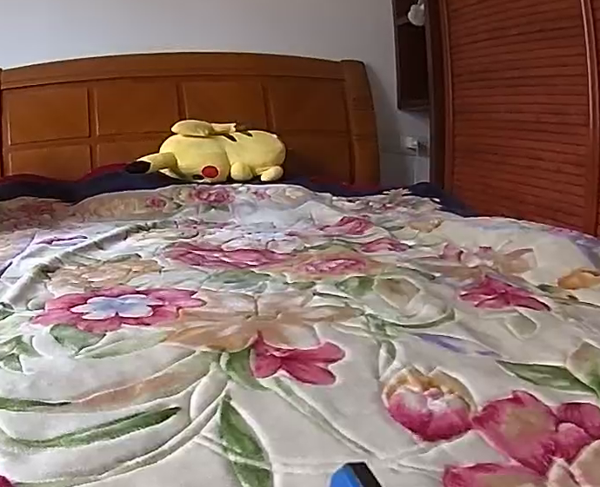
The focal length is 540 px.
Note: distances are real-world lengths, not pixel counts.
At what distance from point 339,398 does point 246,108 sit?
1587 mm

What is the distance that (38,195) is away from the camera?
148.2cm

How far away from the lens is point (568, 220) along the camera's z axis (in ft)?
4.076

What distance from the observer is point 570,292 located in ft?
2.504

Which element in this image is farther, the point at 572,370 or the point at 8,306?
the point at 8,306

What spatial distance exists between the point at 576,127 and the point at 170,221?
1.049 metres

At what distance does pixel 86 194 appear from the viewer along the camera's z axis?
1.495 metres

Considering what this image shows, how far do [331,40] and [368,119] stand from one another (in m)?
0.341

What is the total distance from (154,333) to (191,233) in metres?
0.632

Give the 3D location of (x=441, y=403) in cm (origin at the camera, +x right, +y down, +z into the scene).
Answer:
(12.2, 12.5, 42.3)

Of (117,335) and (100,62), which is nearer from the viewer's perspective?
(117,335)

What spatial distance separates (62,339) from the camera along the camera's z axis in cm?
50.6

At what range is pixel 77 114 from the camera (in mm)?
1705

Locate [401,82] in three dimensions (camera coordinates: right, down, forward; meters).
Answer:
(0.427, -0.646, 2.071)

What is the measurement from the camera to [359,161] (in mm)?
1999

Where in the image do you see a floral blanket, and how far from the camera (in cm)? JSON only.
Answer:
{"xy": [172, 413], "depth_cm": 38.1}

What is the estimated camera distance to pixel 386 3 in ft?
6.722

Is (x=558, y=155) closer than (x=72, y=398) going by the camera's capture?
No
